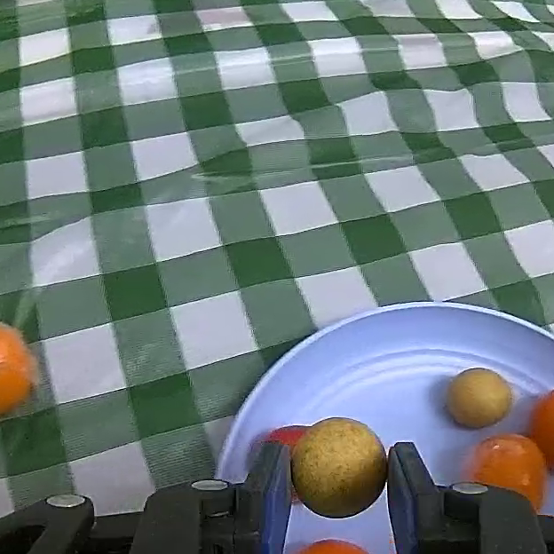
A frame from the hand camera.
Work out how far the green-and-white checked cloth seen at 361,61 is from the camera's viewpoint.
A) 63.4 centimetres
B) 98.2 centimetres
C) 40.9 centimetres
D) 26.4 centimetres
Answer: C
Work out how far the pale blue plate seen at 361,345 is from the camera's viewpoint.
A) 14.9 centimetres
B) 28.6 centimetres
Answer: B
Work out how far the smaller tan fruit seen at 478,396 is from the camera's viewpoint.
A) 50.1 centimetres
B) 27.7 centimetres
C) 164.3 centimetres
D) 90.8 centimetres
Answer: B
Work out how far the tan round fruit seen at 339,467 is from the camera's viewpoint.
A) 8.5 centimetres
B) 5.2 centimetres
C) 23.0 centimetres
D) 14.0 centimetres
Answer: D
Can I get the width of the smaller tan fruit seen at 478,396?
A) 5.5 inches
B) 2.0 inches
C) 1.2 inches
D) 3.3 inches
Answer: C
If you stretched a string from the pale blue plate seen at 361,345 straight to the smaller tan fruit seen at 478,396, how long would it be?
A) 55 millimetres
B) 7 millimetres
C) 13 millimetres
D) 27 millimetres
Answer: A
